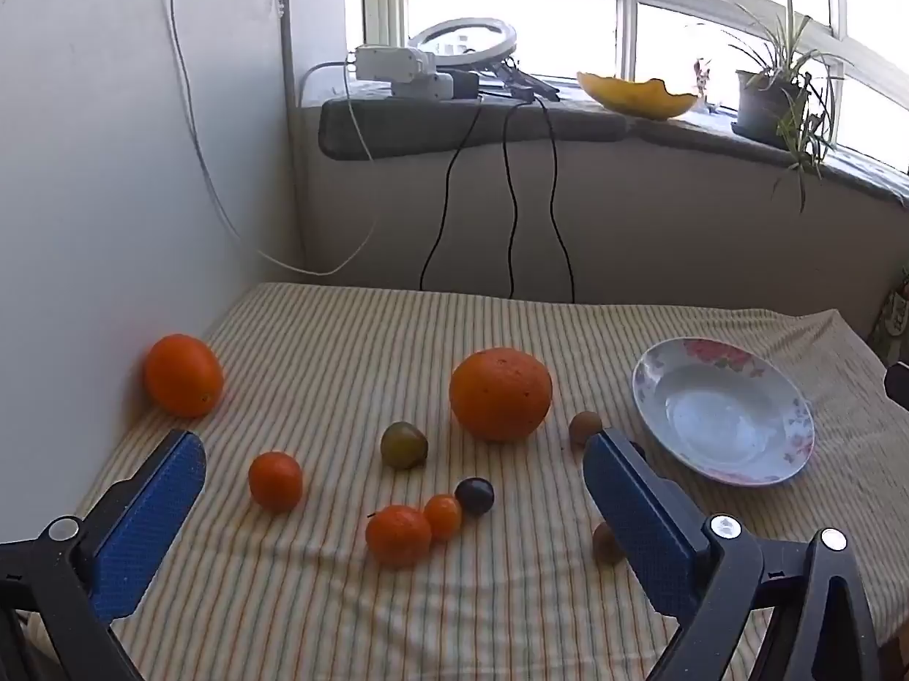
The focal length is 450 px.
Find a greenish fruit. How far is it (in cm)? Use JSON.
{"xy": [405, 445], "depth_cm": 28.5}
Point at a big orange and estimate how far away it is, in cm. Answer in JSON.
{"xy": [501, 393], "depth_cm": 28.4}
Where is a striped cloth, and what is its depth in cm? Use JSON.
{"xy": [405, 620], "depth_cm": 19.1}
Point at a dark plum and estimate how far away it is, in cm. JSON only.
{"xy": [474, 496], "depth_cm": 25.0}
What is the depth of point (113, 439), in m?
0.295
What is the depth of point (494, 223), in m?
0.585
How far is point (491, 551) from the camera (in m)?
0.229
